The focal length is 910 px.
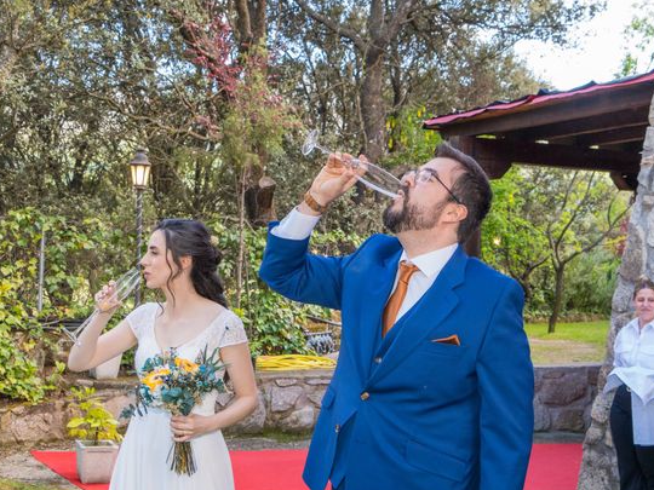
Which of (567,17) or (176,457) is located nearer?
(176,457)

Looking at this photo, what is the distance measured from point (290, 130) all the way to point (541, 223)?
6.92m

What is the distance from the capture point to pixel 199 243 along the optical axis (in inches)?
144

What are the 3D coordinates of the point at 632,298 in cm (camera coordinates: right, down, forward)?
(193, 34, 575)

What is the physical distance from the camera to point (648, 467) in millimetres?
5204

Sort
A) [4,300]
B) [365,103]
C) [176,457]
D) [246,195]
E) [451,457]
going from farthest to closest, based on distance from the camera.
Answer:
[365,103]
[246,195]
[4,300]
[176,457]
[451,457]

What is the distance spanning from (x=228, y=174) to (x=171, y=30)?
2323mm

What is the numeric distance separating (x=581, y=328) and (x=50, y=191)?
10.0m

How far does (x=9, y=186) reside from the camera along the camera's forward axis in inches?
495

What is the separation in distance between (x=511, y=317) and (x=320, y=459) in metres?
0.65

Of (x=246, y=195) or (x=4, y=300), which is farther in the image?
(x=246, y=195)

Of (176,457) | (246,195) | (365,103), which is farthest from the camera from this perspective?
(365,103)

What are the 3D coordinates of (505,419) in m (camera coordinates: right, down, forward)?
(0.44, 0.43, 2.22)

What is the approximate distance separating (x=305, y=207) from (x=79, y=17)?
950 centimetres

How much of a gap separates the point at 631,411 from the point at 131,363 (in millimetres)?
4867

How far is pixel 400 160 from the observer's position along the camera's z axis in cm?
1434

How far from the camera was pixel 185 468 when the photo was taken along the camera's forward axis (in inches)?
131

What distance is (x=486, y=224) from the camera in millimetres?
14818

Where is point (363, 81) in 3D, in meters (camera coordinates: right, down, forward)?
(0.61, -2.68, 15.02)

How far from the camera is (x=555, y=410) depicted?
885 cm

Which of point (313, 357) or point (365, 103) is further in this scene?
point (365, 103)

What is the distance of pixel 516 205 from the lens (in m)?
15.5

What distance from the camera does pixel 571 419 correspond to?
8886mm
